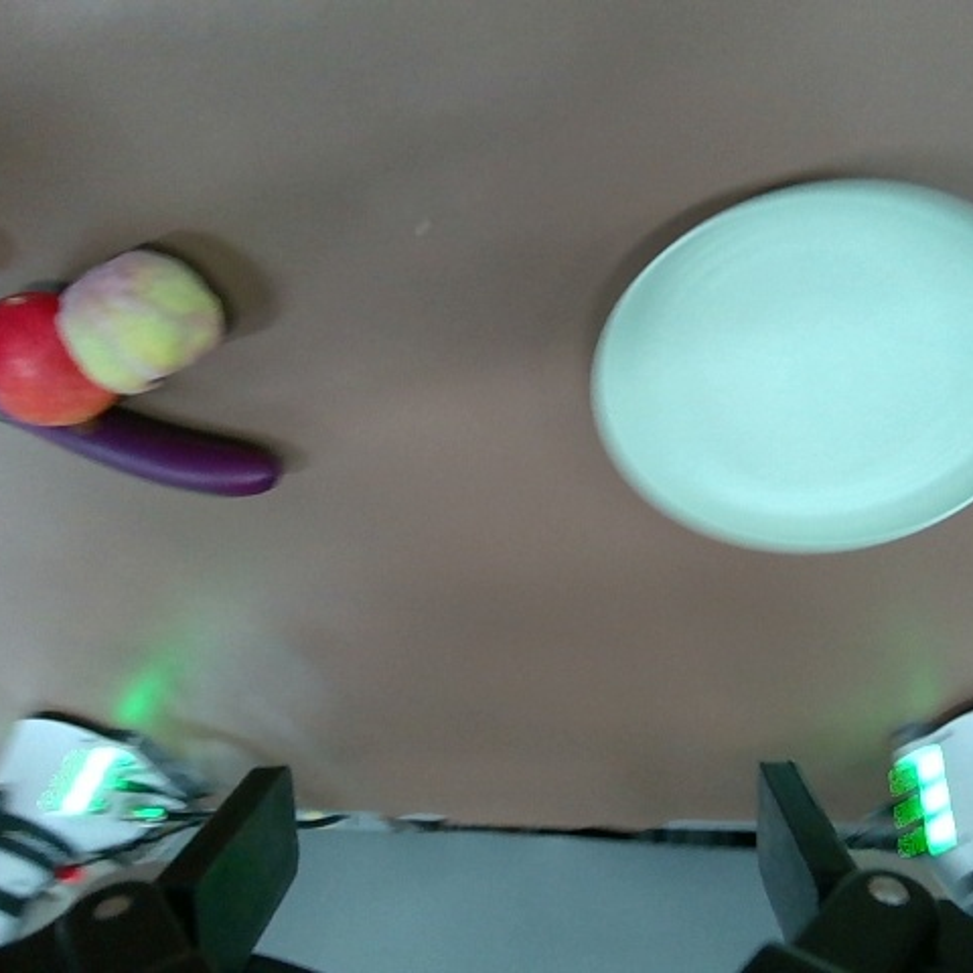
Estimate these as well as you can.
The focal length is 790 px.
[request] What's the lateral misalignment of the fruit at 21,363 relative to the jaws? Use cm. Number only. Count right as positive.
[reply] -29.7
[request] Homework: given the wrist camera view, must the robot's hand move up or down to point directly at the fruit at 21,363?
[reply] up
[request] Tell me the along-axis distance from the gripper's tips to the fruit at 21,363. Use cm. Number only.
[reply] 28.5
